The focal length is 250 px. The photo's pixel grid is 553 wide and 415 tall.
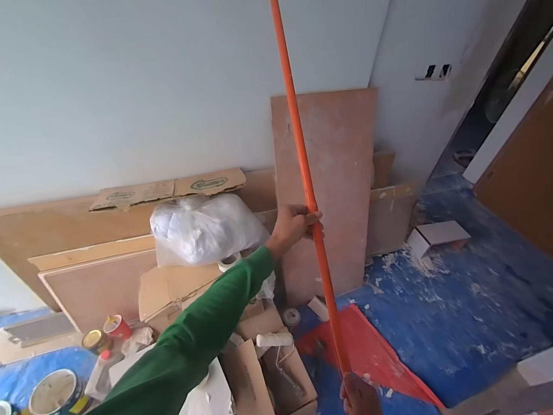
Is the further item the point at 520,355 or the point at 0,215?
the point at 520,355

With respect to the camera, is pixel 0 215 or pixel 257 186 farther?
pixel 257 186

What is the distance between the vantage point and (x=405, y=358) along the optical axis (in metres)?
1.47

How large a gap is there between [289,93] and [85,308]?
1.59 meters

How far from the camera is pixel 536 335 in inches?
63.18

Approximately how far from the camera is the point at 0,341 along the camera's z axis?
1.43m

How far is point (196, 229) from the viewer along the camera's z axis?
1.07m

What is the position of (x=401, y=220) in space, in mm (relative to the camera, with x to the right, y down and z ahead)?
(930, 99, 1856)

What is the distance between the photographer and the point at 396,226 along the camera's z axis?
6.121 ft

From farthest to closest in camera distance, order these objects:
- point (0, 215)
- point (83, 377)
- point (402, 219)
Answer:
1. point (402, 219)
2. point (83, 377)
3. point (0, 215)

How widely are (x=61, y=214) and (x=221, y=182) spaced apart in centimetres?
73.0

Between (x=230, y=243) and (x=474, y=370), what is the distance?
159.1 centimetres

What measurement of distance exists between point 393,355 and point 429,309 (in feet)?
1.41

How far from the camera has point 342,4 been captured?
38.74 inches

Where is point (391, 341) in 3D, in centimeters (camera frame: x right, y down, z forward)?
(70.6, 82.1, 153.3)

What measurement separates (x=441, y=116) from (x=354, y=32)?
90.6 cm

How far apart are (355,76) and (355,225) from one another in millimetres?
806

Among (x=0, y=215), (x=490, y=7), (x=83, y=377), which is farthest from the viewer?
(x=83, y=377)

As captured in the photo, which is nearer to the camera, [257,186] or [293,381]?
[293,381]

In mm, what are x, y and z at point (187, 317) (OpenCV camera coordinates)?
(-137, 169, 386)

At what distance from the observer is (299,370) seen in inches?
47.55

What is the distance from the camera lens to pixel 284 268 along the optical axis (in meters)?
1.60

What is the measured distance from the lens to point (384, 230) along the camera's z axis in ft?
6.05
